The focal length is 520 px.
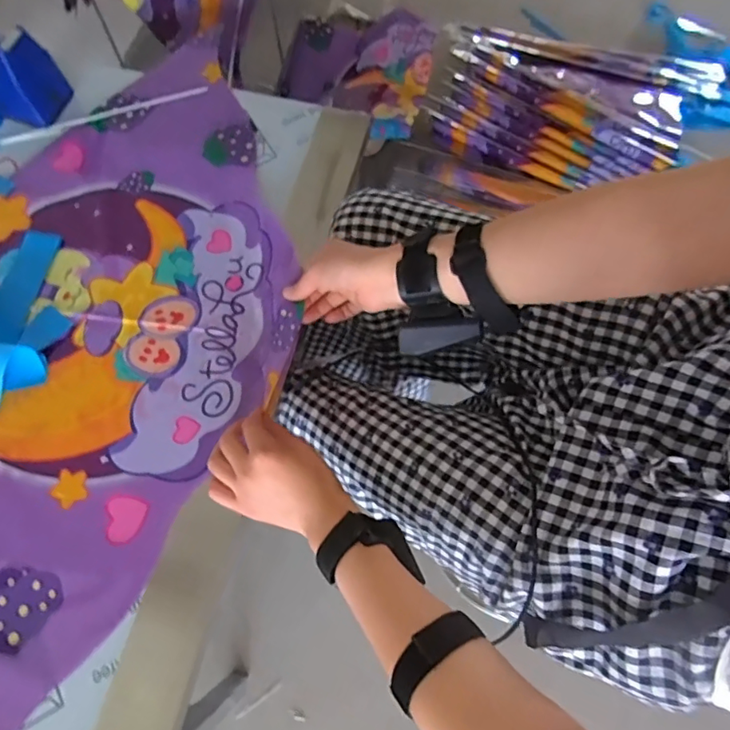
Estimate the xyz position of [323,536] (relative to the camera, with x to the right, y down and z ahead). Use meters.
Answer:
(-0.036, 0.146, 0.437)

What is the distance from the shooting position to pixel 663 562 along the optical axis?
333 millimetres

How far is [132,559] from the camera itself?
48.0cm

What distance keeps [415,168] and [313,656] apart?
98.2 cm

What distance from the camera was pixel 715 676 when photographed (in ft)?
1.081

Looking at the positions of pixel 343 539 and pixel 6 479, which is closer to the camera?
pixel 343 539

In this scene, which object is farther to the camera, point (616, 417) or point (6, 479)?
point (6, 479)

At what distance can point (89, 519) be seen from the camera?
1.617 ft

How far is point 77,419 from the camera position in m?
0.534

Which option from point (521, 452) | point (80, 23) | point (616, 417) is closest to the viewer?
point (616, 417)

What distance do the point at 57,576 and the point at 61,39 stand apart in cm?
113.8

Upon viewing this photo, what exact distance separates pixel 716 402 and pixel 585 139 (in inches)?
38.32

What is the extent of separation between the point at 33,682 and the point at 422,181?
1.048 metres

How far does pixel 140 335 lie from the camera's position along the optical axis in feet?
1.867

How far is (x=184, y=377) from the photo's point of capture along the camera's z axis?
54.9cm

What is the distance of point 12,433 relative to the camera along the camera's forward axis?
523 millimetres

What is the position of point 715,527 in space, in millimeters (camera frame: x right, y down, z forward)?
(215, 101, 325)

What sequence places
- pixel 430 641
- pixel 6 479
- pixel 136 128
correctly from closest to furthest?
1. pixel 430 641
2. pixel 6 479
3. pixel 136 128

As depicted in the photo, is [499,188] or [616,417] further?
[499,188]

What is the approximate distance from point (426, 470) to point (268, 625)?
2.042ft

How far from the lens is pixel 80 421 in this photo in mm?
534

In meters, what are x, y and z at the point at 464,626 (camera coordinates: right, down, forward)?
(0.069, 0.182, 0.358)

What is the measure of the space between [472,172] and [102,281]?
82.5 centimetres
